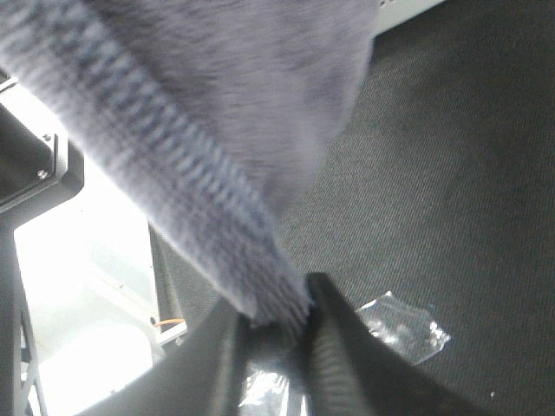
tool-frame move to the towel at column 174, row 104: Left 0.9 inches, then up 2.2 inches, then back 0.2 inches.
